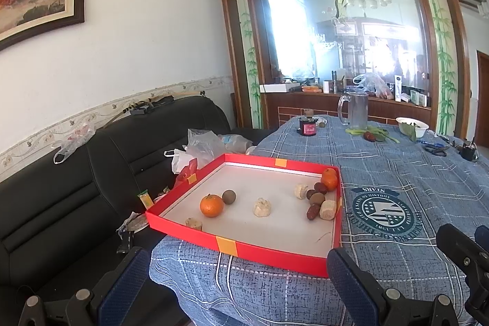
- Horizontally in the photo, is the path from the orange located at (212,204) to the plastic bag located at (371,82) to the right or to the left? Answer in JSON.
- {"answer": "right"}
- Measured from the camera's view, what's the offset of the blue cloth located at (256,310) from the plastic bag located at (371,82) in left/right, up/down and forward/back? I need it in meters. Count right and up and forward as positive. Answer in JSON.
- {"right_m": -0.81, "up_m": -0.80, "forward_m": -0.79}
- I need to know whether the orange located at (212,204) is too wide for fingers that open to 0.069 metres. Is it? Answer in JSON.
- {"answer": false}
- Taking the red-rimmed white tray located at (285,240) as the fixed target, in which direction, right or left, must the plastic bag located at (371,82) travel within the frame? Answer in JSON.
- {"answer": "left"}
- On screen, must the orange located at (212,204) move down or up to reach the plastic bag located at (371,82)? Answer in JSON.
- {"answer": "up"}
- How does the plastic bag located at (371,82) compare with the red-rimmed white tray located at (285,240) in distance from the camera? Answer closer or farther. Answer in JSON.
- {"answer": "farther"}
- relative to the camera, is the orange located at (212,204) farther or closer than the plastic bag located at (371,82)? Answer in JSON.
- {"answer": "closer"}
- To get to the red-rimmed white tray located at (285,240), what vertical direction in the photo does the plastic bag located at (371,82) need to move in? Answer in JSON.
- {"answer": "down"}
